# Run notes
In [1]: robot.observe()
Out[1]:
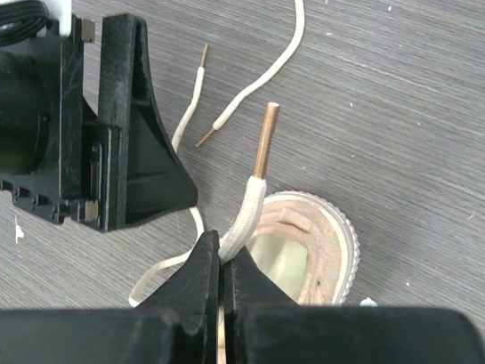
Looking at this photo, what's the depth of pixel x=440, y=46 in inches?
10.1 inches
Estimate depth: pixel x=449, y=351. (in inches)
1.3 inches
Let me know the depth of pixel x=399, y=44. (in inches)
10.3 inches
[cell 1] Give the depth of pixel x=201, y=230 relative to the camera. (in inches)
10.9 inches
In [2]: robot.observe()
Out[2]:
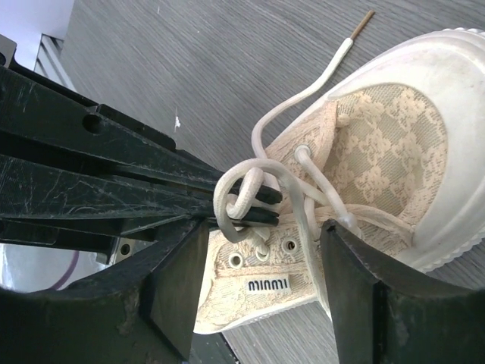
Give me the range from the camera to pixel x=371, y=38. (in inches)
7.3 inches
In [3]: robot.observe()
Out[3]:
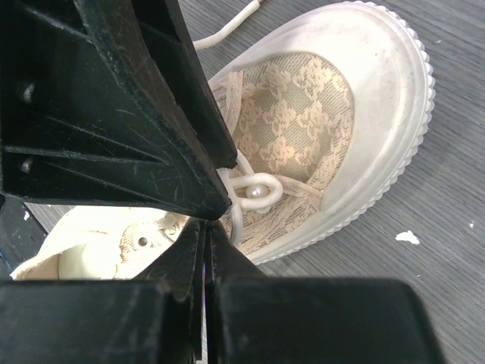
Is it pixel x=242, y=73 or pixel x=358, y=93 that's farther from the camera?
pixel x=242, y=73
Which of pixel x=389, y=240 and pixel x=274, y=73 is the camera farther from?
pixel x=389, y=240
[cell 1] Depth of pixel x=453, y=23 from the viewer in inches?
10.1 inches
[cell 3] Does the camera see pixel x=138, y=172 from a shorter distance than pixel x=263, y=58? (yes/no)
yes
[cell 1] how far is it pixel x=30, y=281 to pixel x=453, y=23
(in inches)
14.4 inches
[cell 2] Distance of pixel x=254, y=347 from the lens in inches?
9.8 inches
